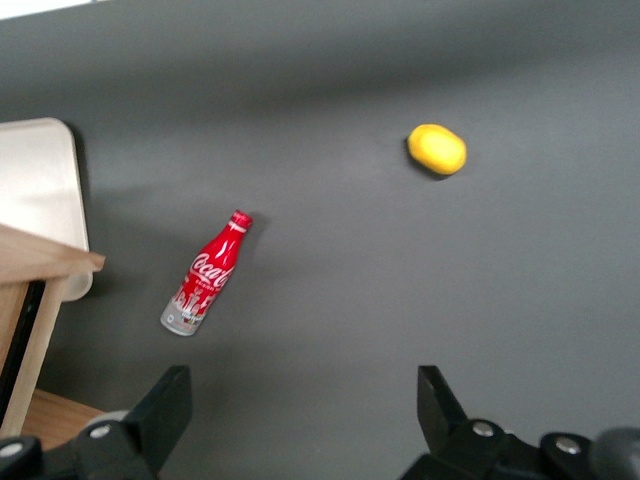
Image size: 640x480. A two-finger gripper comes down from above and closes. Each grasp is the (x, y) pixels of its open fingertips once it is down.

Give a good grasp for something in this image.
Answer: [[191, 257], [234, 284]]

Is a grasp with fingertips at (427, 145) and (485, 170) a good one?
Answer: No

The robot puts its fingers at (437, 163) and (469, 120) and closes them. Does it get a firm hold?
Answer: No

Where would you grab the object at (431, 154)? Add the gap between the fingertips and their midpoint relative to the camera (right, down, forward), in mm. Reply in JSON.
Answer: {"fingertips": [[419, 173], [450, 128]], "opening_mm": 75, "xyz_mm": [155, -126, 542]}

